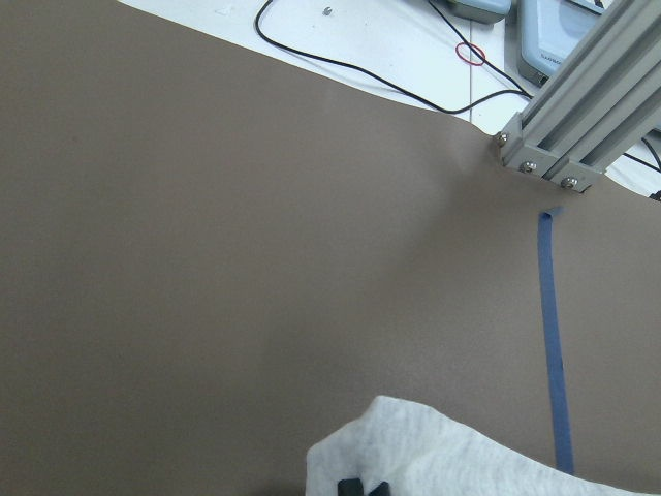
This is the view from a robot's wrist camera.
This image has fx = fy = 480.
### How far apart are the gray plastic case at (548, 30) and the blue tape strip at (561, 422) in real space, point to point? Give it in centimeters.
Close to 56 cm.

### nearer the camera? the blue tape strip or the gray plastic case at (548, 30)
The blue tape strip sits closer.

